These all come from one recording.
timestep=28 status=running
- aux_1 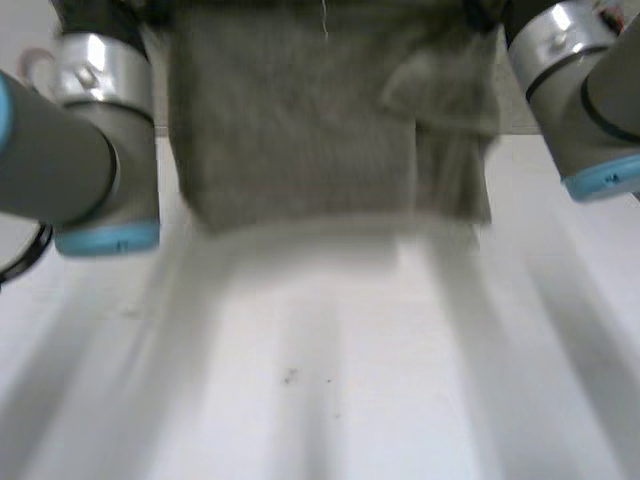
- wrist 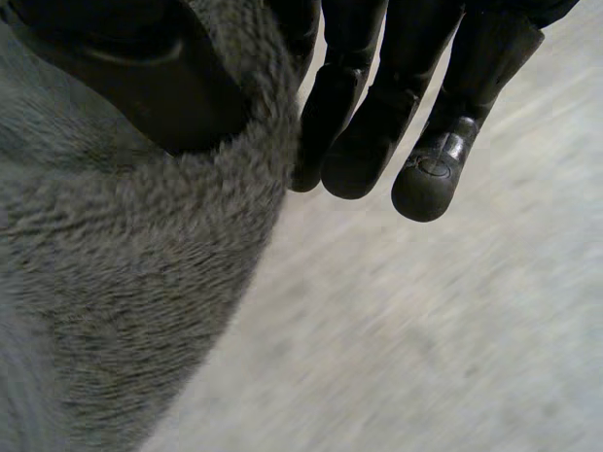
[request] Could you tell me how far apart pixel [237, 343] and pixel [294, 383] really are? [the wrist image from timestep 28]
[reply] As the crow flies, pixel [237, 343] to pixel [294, 383] is 9.2 cm.
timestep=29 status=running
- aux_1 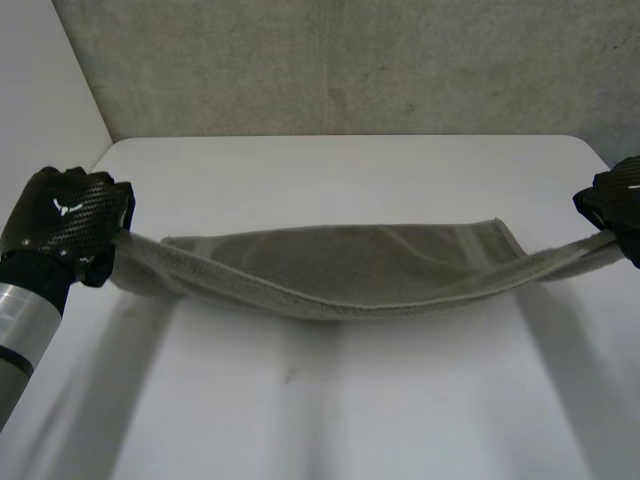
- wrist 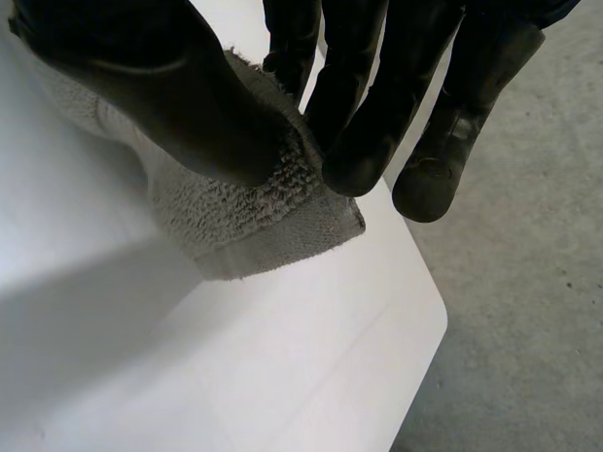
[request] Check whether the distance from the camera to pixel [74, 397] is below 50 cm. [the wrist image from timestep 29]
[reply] Yes
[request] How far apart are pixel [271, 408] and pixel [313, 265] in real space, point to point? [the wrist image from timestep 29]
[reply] A straight line from pixel [271, 408] to pixel [313, 265] would be 17.2 cm long.
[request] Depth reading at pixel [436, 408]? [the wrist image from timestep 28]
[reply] Seen from the camera, pixel [436, 408] lies at a depth of 49.9 cm.
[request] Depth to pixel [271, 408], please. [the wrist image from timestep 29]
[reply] Looking through the camera, pixel [271, 408] is about 35.8 cm away.
